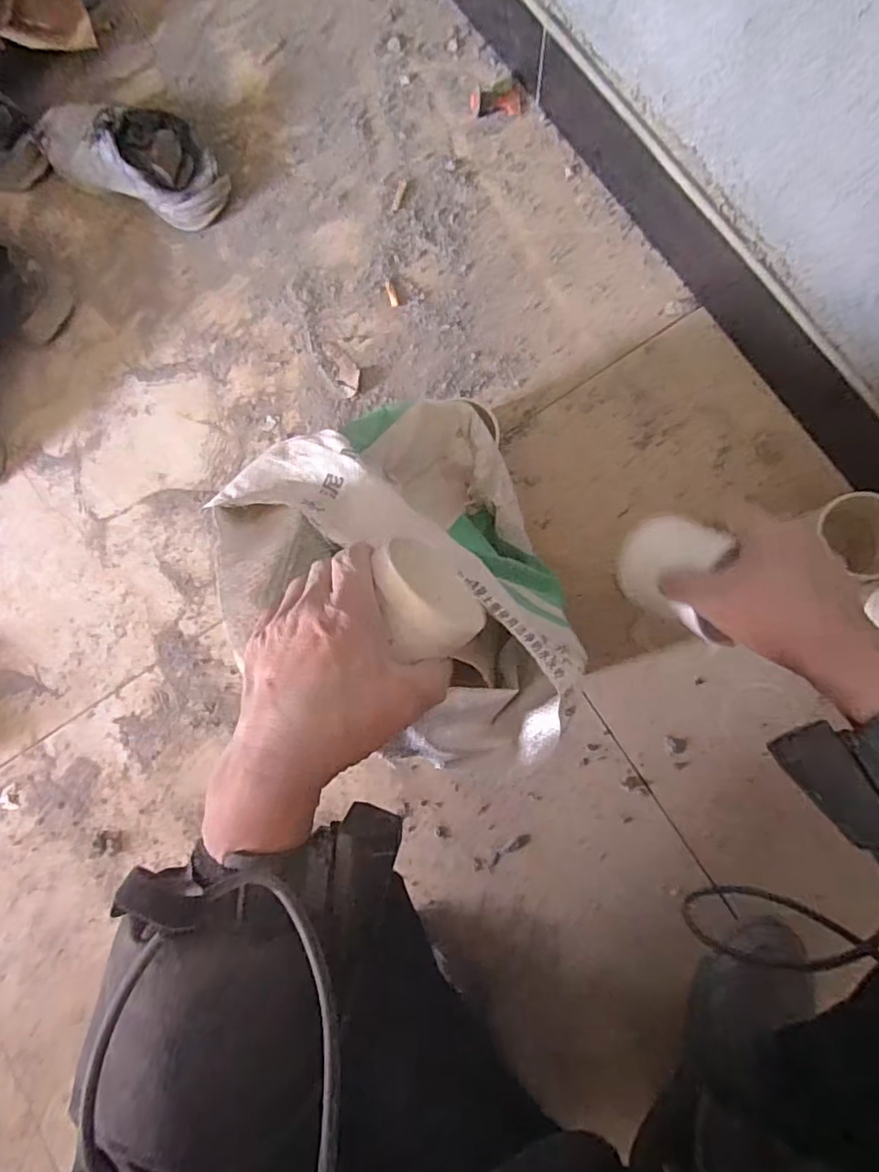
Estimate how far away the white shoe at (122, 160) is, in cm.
73.8
